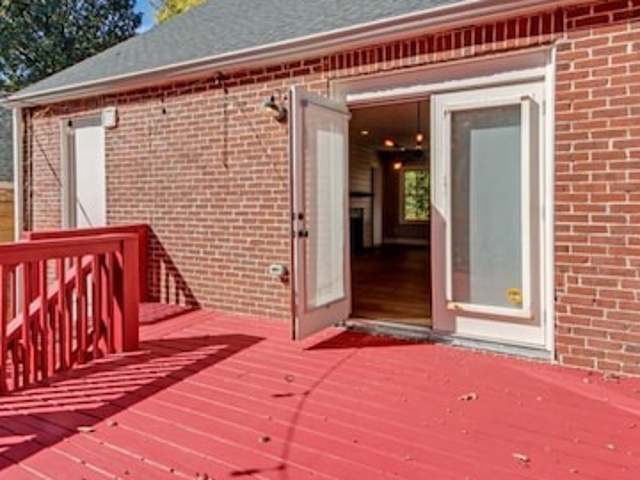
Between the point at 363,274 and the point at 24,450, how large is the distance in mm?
6129

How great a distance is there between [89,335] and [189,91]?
2893 mm

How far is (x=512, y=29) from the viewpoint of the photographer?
383cm

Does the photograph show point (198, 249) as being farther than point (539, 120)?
Yes

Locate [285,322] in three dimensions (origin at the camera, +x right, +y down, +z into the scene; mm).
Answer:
(-344, 798, 5120)

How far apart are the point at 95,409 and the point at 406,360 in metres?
2.18

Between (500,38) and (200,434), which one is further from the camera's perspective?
(500,38)

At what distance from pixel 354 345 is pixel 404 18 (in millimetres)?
2694

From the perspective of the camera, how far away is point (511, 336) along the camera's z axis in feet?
13.8

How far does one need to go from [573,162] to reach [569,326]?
1.17 m

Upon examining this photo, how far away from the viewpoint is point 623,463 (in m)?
2.47

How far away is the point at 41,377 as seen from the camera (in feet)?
11.9

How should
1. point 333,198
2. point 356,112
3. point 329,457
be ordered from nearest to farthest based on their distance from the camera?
point 329,457
point 333,198
point 356,112

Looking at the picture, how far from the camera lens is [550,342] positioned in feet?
13.0

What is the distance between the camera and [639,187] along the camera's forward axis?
350cm

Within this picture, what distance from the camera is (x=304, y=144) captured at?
13.4 ft

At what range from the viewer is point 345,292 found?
4959 mm

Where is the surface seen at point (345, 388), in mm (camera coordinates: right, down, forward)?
(162, 942, 3378)

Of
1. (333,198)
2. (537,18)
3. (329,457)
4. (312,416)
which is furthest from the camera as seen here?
(333,198)

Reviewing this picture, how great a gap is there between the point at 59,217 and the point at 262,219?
373 cm

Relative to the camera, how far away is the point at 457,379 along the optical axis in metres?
3.58

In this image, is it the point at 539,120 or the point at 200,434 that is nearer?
the point at 200,434

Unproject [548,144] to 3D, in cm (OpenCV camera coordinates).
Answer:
(169, -71, 384)
